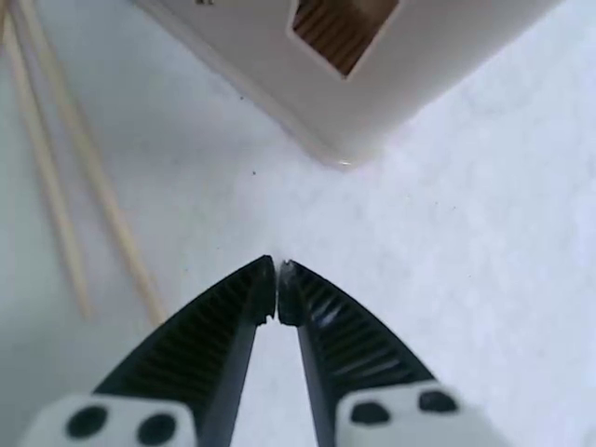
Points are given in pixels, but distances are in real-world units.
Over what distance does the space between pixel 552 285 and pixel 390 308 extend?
0.272 feet

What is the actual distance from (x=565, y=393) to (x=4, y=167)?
255mm

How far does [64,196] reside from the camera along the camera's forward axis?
161 millimetres

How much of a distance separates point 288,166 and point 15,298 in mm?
114

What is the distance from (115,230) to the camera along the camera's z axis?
0.533 feet

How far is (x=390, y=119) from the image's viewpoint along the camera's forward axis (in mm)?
138

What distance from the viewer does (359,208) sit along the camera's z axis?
0.607 feet

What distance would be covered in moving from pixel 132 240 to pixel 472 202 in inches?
5.91

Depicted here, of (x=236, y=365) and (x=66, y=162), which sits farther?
(x=66, y=162)

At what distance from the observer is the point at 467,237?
7.64 inches

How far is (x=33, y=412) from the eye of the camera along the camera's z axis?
148 mm

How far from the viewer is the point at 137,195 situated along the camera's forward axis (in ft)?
0.545

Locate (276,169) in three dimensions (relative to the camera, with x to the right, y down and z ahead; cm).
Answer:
(-1.4, -2.4, 18.0)

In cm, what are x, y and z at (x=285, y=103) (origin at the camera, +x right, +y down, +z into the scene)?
(-1.0, -4.9, 17.0)

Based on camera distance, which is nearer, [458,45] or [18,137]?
[458,45]

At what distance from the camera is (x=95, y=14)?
0.174 m

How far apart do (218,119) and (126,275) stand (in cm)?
7.3

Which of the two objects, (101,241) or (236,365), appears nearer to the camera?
(236,365)

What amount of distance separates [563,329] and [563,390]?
0.091 feet

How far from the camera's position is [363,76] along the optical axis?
0.123m

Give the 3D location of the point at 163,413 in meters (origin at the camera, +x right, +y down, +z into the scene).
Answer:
(-0.026, 0.034, 0.075)
